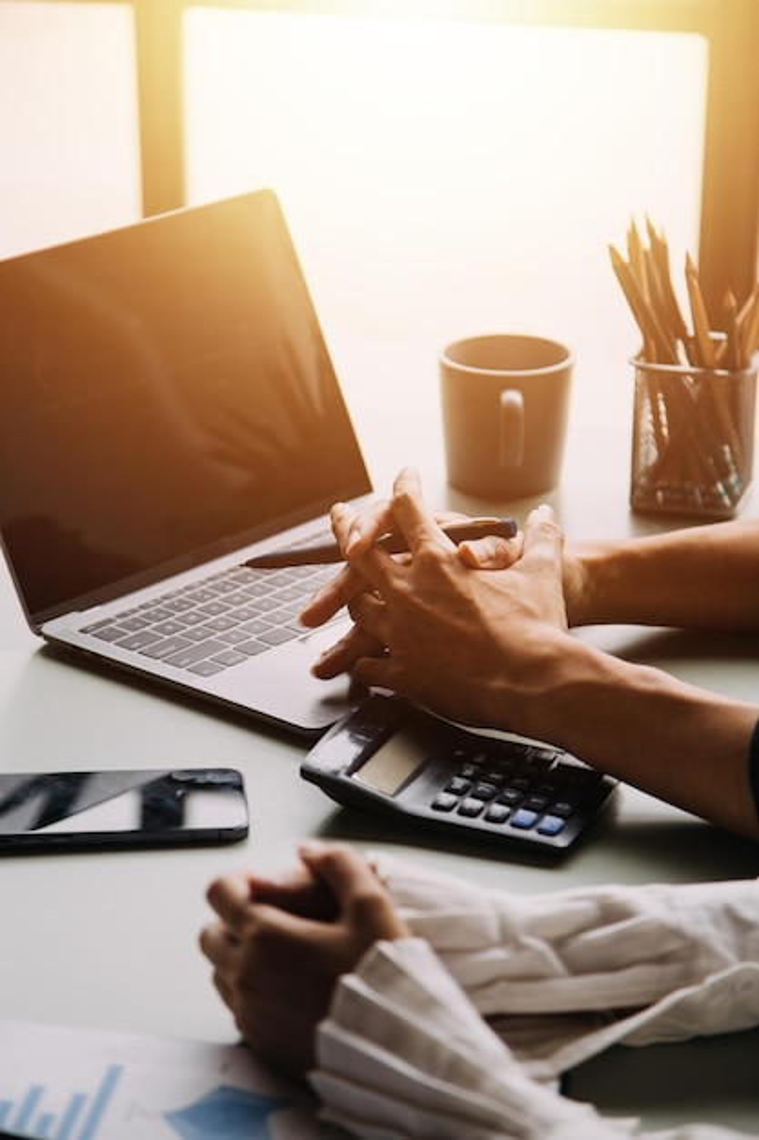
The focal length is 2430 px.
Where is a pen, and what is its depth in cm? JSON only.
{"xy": [388, 543], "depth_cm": 120.5}
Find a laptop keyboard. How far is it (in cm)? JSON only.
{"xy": [217, 618], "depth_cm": 121.8}
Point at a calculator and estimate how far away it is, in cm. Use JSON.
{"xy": [457, 778], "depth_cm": 106.8}
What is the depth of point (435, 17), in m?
1.633
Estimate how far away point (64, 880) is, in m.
1.029
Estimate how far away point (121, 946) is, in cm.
99.2
